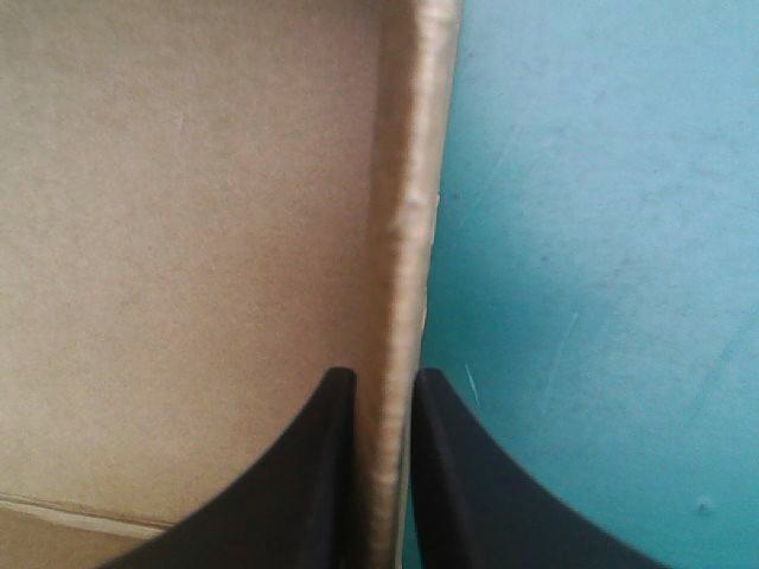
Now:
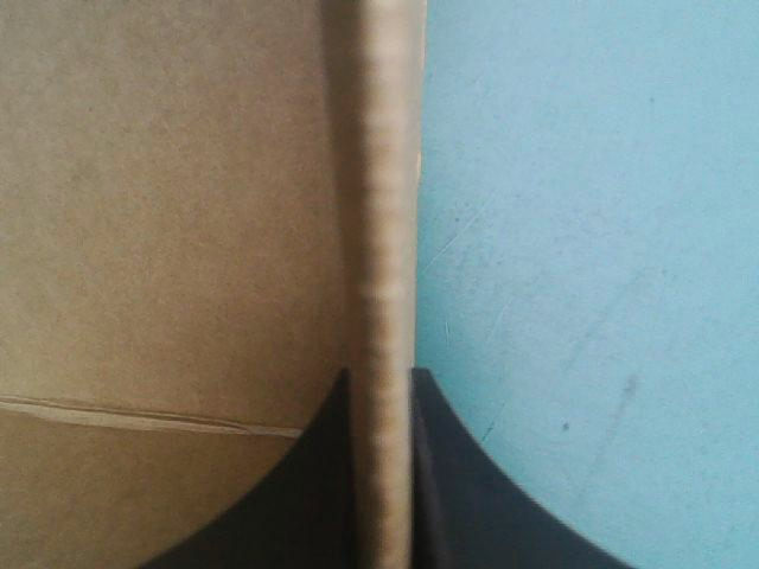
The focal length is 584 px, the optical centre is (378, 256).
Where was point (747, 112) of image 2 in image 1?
out of view
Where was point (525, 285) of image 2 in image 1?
[585, 287]
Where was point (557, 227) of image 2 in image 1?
[632, 171]
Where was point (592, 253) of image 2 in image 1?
[705, 208]
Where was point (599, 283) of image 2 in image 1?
[724, 263]
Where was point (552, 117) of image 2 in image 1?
out of view
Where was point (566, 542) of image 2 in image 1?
on the gripper
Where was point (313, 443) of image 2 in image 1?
on the gripper
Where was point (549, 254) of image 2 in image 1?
[622, 225]
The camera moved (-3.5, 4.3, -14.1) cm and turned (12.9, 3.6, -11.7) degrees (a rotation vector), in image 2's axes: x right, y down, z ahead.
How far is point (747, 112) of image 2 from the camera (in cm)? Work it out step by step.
Same point in image 1: out of view, so can't triangulate
Estimated depth ~ 30.4 cm
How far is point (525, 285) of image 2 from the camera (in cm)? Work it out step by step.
Same point in image 1: (585, 287)
Lens distortion: small
With the camera's turn undone = (585, 287) rotated by (-12.9, -3.6, 11.7) degrees = (529, 459)
Parallax in y = 459 - 285 = 174 px
Pixels from centre = 459 - 256 = 203 px
Depth = (focal length * move down - pixels from centre * move ahead) / parallax = (584 * 4.3 - 203 * (-14.1)) / 174 = (2511.2 - (-2862.3)) / 174 = 5373.5 / 174 = 30.9 cm
